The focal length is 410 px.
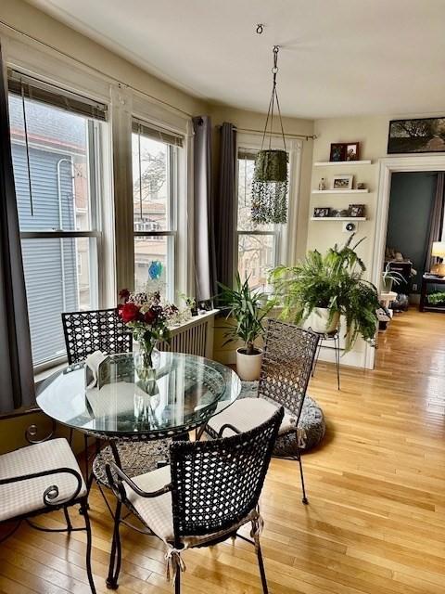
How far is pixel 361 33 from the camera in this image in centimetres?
235

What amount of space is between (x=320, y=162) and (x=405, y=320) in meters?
3.80

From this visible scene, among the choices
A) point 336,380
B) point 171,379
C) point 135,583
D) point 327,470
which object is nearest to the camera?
point 135,583

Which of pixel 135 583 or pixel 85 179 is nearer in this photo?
pixel 135 583

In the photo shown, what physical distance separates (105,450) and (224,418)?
86 cm

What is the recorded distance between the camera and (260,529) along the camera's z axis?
158 cm

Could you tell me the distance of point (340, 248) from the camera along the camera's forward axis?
4500 millimetres

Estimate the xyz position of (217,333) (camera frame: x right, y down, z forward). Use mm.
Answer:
(-55, 395, 4395)

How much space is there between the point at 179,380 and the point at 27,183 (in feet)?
4.66

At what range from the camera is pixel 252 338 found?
3947 millimetres

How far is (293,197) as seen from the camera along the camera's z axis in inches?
178

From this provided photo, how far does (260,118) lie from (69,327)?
3000 mm

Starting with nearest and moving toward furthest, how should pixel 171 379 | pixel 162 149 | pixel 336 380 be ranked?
pixel 171 379 < pixel 162 149 < pixel 336 380

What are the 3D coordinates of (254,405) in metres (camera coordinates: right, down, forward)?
(0.19, 0.64, 2.41)

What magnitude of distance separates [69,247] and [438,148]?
3614 millimetres

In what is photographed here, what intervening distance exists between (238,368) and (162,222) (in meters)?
1.58

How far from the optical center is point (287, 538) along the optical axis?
6.66 ft

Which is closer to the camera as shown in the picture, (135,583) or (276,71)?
(135,583)

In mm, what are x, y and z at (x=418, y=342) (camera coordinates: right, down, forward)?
(2744, 629, 5703)

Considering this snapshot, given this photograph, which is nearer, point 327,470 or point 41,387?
point 41,387

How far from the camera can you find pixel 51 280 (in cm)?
258

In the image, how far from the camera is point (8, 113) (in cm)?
207

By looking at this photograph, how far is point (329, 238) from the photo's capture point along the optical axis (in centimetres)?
457
